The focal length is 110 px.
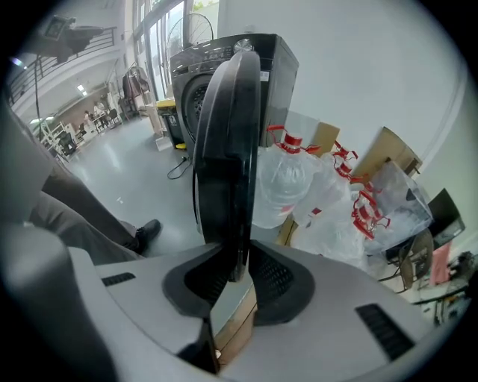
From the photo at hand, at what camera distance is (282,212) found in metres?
0.534

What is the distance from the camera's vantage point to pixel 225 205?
9.5 centimetres

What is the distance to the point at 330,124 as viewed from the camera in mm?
788

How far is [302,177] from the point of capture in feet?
1.297

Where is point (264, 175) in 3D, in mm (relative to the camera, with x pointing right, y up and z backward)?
(94, 46, -436)

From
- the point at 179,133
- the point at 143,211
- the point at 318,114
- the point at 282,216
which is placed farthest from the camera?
the point at 179,133

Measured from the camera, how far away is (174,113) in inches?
31.70

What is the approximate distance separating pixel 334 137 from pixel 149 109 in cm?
224.0

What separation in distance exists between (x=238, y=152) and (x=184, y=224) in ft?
2.450

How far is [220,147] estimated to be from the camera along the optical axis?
83mm

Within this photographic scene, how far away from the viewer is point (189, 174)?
95.9 centimetres

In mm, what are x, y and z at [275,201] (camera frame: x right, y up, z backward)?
(150, -62, -471)

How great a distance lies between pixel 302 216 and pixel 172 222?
89.4 centimetres

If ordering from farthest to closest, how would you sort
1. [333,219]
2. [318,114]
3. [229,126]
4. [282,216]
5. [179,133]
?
[179,133]
[318,114]
[282,216]
[333,219]
[229,126]

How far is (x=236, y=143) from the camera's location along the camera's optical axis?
82 mm

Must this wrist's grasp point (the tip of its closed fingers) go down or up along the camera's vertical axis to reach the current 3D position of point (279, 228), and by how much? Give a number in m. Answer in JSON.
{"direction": "down", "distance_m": 0.218}

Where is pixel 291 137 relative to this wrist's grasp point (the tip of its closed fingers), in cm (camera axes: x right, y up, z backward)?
(18.4, 22.7, -25.7)

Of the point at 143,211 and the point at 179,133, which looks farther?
the point at 179,133

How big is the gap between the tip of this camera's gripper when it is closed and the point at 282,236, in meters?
0.723

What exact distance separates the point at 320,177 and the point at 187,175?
3.257 feet

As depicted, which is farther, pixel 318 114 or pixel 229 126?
pixel 318 114

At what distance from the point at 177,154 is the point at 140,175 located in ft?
1.468

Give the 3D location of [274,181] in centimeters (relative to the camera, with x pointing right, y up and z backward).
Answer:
(12.8, 1.9, -42.1)

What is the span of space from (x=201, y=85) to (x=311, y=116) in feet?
3.124

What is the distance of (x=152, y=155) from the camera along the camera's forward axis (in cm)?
112.5

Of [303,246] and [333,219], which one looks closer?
[333,219]

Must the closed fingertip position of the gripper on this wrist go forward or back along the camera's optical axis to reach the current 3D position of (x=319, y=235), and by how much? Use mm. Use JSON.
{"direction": "forward", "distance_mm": 353}
